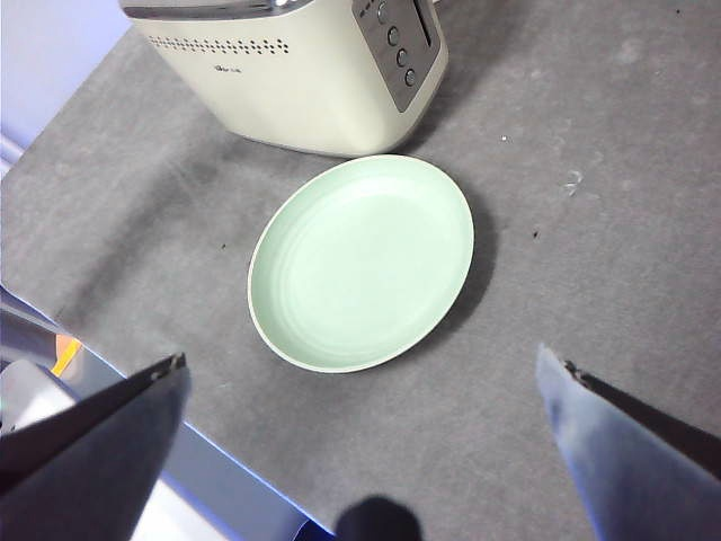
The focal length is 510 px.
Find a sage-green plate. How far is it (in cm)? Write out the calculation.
Pixel: (362, 259)
Edges: (274, 350), (447, 177)
Size in pixels = √((447 - 274)² + (350 - 177)²) = 245 px
Real size ≈ 19.6 cm
Distance = focal length × real size / size in pixels = 510 × 19.6 / 245 = 40.8 cm
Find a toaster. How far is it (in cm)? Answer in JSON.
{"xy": [336, 78], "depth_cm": 38.7}
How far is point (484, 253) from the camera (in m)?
0.393
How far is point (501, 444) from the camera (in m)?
0.327
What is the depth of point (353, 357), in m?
0.386
